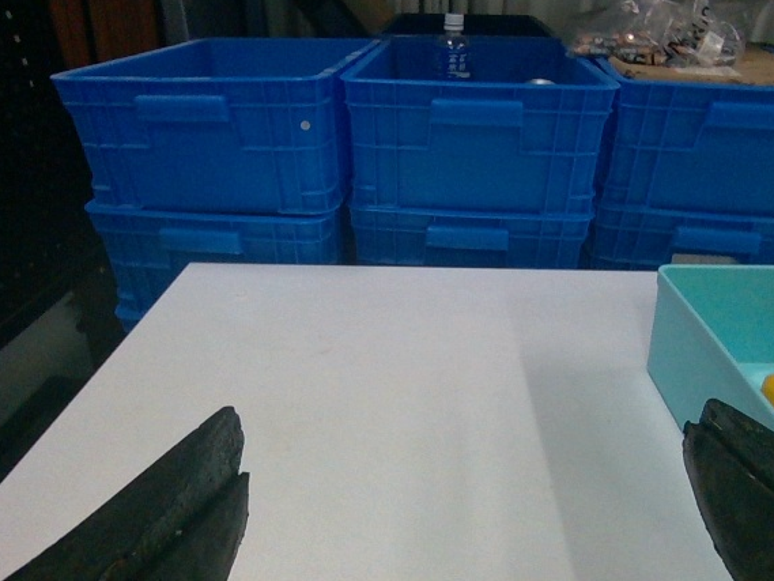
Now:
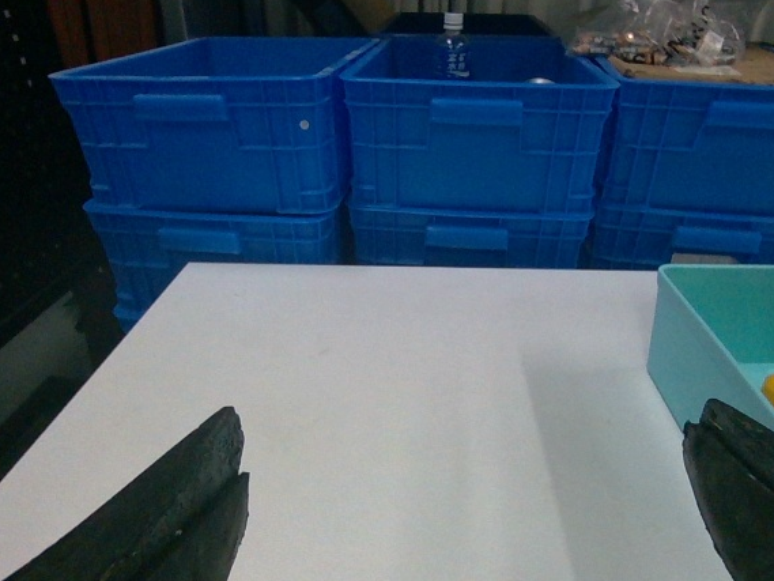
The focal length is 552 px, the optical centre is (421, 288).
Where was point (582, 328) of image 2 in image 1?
[583, 328]
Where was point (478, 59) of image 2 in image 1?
[478, 59]
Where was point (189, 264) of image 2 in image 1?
[190, 265]
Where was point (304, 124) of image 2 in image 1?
[304, 125]
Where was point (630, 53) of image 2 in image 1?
[630, 54]
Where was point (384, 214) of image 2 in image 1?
[384, 214]
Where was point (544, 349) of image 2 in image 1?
[545, 349]
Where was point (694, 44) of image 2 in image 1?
[694, 45]
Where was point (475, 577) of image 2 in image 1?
[475, 576]
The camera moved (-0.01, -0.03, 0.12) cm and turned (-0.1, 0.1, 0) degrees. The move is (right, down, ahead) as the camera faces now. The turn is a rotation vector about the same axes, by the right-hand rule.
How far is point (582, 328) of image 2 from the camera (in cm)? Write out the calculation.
In image 1: (583, 328)
Lens distortion: small
Corrected for the turn = (583, 328) rotated by (0.1, -0.1, 0) degrees = (582, 327)
Disparity in y = 327 - 328 = -1 px, too small to triangulate
Depth: about 55.6 cm
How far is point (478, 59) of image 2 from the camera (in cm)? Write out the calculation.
In image 1: (478, 59)
Lens distortion: small
Corrected for the turn = (478, 59) rotated by (0.1, -0.1, 0) degrees = (477, 58)
Disparity in x = 477 - 478 = -1 px, too small to triangulate
Depth: about 96.6 cm
